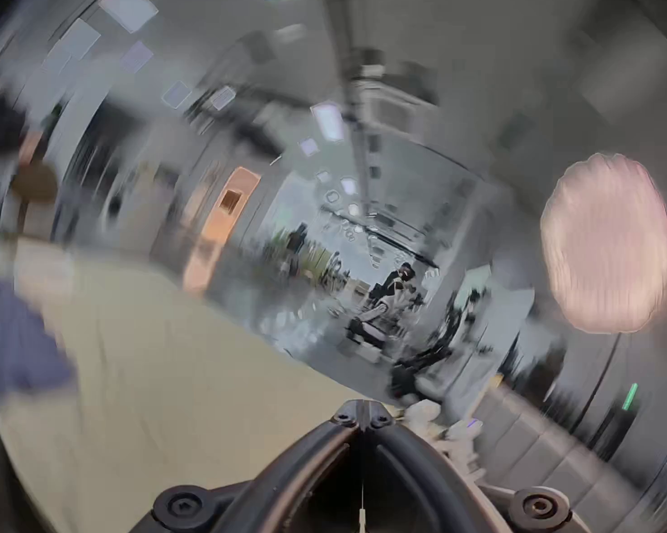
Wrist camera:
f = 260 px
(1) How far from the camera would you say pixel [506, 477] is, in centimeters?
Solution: around 54.6 centimeters
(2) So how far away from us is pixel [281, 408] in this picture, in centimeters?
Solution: around 71.4 centimeters
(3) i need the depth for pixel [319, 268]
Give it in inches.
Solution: around 300.3 inches
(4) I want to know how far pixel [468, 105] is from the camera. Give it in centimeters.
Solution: around 416.7 centimeters
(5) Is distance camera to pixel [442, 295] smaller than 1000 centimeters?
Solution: yes
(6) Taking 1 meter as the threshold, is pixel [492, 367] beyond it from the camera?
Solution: yes
